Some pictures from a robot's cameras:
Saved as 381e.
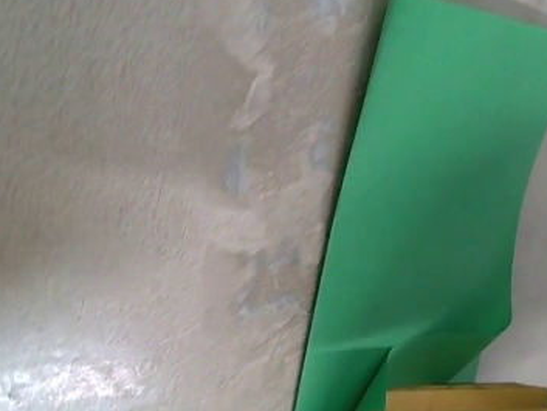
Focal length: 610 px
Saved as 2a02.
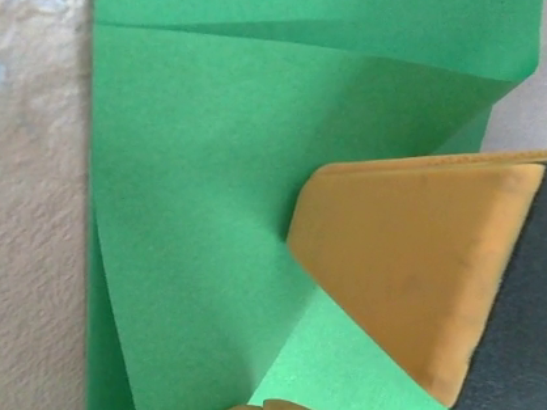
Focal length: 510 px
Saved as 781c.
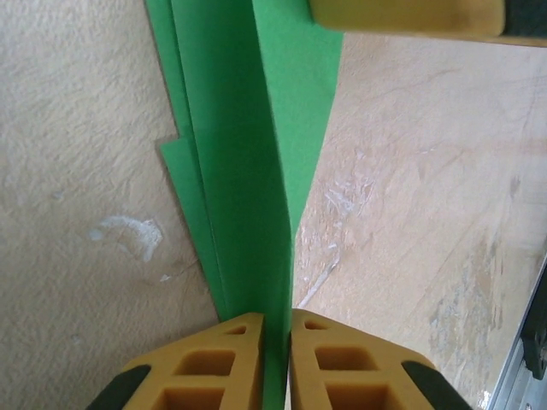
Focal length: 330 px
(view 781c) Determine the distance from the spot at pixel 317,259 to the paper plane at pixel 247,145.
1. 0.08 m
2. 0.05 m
2
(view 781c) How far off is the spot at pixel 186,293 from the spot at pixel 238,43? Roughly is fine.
0.06 m.
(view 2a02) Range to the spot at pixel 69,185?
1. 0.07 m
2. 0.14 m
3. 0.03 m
1
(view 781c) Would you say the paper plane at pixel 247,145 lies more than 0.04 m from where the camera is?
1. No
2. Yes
2
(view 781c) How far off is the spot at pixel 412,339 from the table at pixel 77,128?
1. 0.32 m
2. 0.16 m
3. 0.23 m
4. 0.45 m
2
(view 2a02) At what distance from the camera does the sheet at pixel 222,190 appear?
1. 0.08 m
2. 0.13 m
1
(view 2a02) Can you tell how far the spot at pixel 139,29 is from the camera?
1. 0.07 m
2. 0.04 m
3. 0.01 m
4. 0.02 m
1
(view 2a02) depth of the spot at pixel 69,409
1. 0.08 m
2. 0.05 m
1
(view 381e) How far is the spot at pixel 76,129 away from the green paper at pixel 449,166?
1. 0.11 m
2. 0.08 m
1
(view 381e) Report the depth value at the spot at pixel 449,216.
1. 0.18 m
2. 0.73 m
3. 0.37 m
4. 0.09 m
1
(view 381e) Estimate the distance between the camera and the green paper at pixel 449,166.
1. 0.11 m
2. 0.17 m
2
